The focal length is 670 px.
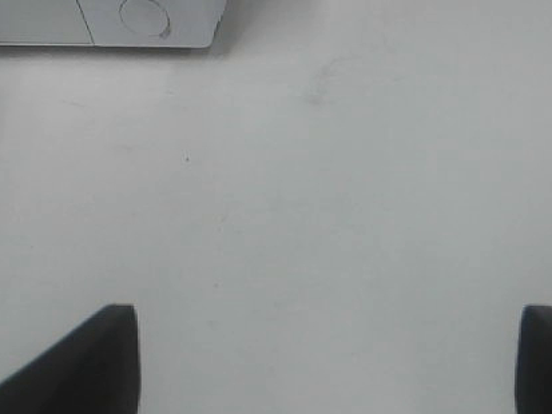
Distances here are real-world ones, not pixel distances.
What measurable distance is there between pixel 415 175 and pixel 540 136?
9.6 cm

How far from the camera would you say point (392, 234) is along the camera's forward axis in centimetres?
41.5

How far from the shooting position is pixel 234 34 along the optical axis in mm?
552

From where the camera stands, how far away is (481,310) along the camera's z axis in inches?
14.82

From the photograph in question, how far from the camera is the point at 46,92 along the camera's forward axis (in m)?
0.525

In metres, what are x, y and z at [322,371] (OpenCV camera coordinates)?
(0.026, 0.089, 0.365)

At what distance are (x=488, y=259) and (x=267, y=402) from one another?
0.507ft

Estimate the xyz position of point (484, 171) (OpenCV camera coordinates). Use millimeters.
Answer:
(140, -24, 438)

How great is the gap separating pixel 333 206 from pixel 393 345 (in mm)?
103

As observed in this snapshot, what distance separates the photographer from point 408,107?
48.2 cm

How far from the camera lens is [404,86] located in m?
0.496

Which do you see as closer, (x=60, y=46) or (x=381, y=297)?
(x=381, y=297)

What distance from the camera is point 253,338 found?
0.382m

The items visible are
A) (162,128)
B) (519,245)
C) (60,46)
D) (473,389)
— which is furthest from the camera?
(60,46)

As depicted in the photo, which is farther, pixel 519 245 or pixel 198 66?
pixel 198 66

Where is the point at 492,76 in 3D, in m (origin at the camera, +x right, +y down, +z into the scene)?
(0.165, -0.099, 0.494)

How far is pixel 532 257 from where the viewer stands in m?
0.395

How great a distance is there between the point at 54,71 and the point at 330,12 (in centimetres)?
22.8

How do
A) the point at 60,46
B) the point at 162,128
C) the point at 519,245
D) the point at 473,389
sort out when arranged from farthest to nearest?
the point at 60,46, the point at 162,128, the point at 519,245, the point at 473,389

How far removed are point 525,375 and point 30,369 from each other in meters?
0.079

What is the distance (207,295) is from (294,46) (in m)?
0.234

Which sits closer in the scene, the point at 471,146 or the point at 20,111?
the point at 471,146

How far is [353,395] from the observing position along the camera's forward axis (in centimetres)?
35.5
